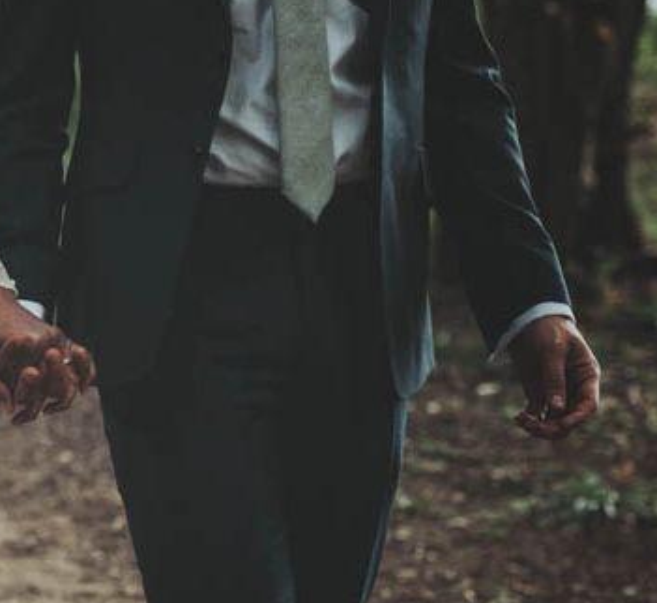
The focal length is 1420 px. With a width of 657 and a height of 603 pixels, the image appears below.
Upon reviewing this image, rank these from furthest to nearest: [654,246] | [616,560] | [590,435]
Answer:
1. [654,246]
2. [590,435]
3. [616,560]

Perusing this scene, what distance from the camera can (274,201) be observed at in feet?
7.96

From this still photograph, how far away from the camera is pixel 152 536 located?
2463mm

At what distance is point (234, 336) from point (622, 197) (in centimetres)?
719

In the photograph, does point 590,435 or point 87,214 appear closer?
point 87,214

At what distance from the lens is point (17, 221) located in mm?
2408

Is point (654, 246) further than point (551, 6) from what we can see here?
Yes

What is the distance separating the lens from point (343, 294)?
2.52 metres

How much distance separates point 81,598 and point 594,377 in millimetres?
3187

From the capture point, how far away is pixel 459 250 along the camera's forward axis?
280 cm

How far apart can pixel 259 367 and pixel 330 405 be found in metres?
0.18

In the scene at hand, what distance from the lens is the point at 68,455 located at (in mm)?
7025

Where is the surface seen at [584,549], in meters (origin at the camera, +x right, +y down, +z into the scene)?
(1.01, 0.98, 5.66)

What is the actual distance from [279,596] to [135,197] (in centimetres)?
73

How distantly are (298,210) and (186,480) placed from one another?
499 mm

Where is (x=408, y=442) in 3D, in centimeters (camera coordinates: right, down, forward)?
(38, 68, 681)

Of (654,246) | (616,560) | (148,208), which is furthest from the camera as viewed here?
(654,246)

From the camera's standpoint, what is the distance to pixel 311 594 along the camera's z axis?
8.64 feet

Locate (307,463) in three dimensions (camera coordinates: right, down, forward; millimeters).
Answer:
(-38, 294, 2570)

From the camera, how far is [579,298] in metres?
8.46

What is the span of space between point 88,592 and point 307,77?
3.44 m

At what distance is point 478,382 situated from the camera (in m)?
7.48
